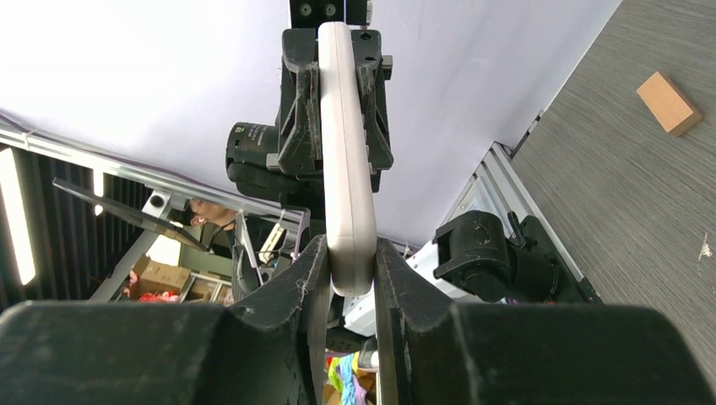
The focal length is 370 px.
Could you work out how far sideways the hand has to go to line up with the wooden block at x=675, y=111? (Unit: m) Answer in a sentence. For the fingers to line up with the wooden block at x=675, y=111, the hand should shift 0.302 meters right.
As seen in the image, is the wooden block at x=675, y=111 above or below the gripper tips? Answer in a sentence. In the image, the wooden block at x=675, y=111 is above the gripper tips.
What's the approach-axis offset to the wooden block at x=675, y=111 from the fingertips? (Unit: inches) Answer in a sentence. Looking down the gripper's axis, the fingertips are behind the wooden block at x=675, y=111 by 8.1 inches.
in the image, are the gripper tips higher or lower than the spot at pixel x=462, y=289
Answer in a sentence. In the image, the gripper tips appear higher than the spot at pixel x=462, y=289.
